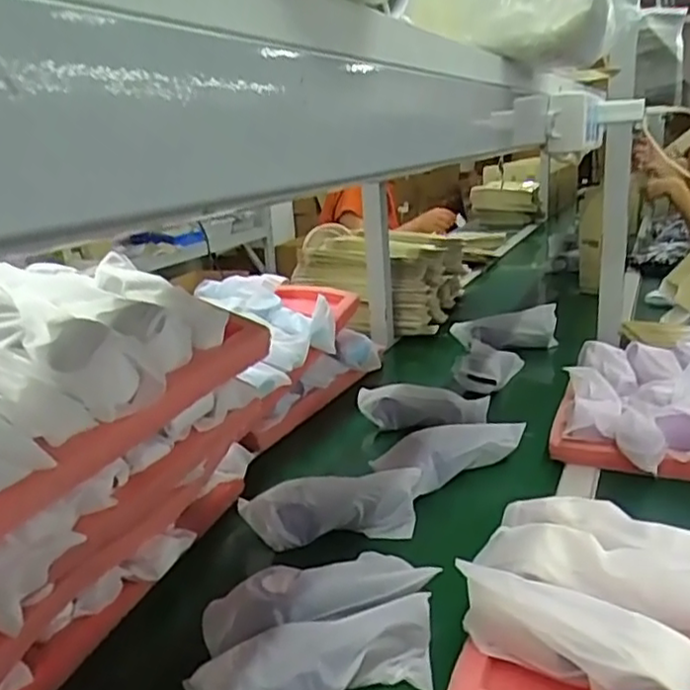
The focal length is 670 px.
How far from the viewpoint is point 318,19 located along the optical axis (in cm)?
21.3

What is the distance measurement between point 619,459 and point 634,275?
50.17 inches

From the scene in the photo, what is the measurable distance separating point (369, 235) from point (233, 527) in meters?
0.636

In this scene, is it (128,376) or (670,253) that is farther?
(670,253)

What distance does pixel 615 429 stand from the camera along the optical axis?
804 mm

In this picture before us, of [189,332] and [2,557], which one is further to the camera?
[189,332]

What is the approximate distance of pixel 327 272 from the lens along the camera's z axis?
1.529m

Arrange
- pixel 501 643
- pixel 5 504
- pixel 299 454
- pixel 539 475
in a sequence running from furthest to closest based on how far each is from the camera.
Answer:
pixel 299 454 → pixel 539 475 → pixel 501 643 → pixel 5 504

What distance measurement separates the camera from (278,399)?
967 millimetres

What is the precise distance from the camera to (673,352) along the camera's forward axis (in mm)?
990

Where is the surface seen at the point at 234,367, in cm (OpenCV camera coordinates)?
(-10.7, 2.2, 64.9)

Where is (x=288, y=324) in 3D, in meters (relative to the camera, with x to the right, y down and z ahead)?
(-0.090, -0.032, 1.053)

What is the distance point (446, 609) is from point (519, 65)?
45.6cm

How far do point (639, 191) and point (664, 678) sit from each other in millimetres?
2293

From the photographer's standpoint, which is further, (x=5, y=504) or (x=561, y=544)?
(x=561, y=544)

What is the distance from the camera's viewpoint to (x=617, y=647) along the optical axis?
0.445 m

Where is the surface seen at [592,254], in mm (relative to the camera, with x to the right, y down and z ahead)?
(682, -249, 1834)

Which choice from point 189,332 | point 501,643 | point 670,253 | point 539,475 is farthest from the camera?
point 670,253

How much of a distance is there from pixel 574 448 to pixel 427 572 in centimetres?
32.1

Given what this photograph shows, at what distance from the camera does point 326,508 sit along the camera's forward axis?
72.0cm

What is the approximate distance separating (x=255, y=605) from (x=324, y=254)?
1.031 m

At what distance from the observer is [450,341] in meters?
1.442

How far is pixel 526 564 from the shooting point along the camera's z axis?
0.553 meters
